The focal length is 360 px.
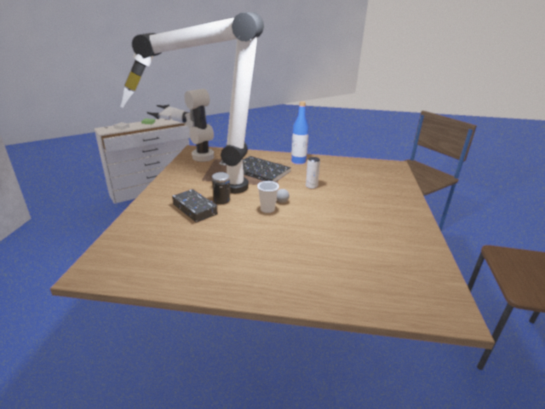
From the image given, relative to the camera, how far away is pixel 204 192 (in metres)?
1.536

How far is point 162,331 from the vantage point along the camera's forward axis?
190.9 cm

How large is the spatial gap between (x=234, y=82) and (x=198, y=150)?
1.848ft

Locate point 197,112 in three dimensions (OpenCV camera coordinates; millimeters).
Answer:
(-359, -436, 1715)

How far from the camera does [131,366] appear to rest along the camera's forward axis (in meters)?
1.726

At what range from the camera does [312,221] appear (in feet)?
4.465

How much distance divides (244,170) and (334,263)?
714mm

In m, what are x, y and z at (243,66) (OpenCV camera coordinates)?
(-0.101, -0.489, 1.282)

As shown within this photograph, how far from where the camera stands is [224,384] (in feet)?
5.447

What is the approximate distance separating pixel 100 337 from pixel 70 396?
1.038 feet

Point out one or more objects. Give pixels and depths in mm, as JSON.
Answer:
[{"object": "box", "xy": [195, 205], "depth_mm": 1355}, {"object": "cup", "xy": [267, 196], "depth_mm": 1358}, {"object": "jar", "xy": [220, 188], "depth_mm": 1406}, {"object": "bottle", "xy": [300, 136], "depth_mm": 1749}]

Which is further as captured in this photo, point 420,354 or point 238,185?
point 420,354

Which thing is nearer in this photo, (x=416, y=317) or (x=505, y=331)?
(x=416, y=317)

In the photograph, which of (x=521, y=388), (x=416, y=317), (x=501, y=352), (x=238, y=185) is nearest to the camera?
(x=416, y=317)

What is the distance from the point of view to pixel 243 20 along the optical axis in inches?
46.94

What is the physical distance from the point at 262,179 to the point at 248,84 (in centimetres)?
45.5

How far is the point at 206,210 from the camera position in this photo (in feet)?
4.375

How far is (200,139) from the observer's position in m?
1.752
